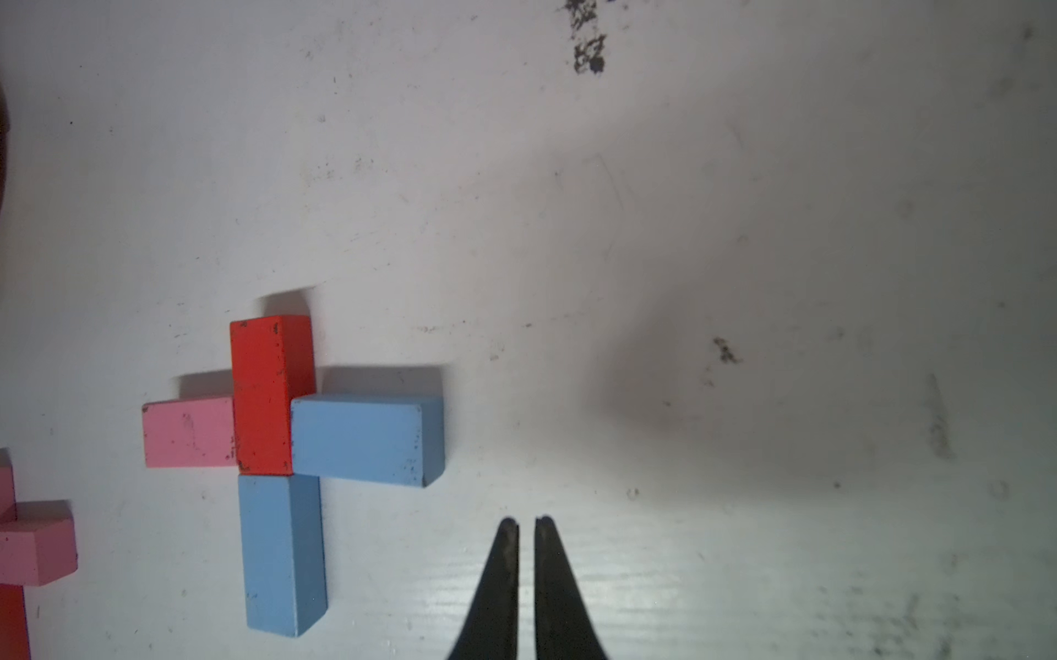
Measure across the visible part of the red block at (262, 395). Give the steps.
Real span ≈ 3.1 cm
Edge pixels: (234, 397), (306, 394)
Span in pixels = √((306 - 234)² + (397 - 394)²) = 72 px
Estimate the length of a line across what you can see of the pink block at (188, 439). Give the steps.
Real span ≈ 2.8 cm
Edge pixels: (186, 399), (191, 466)
Span in pixels = √((191 - 186)² + (466 - 399)²) = 67 px
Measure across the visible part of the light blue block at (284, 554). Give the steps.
Real span ≈ 3.2 cm
Edge pixels: (243, 557), (323, 552)
Span in pixels = √((323 - 243)² + (557 - 552)²) = 80 px
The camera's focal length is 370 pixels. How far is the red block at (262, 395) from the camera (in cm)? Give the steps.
Distance = focal length · real span / span in pixels = 370 · 3.1 / 72 = 15.9 cm
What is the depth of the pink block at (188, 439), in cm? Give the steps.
Distance = focal length · real span / span in pixels = 370 · 2.8 / 67 = 15.5 cm
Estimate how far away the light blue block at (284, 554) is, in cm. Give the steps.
Distance = focal length · real span / span in pixels = 370 · 3.2 / 80 = 14.8 cm
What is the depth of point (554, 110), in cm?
13.1
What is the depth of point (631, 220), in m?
0.12
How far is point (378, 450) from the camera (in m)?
0.14
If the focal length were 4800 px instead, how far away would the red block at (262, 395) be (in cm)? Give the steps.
Distance = focal length · real span / span in pixels = 4800 · 3.1 / 72 = 206.7 cm
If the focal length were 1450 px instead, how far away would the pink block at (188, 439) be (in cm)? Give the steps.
Distance = focal length · real span / span in pixels = 1450 · 2.8 / 67 = 60.6 cm
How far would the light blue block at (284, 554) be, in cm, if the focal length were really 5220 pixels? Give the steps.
Distance = focal length · real span / span in pixels = 5220 · 3.2 / 80 = 208.8 cm
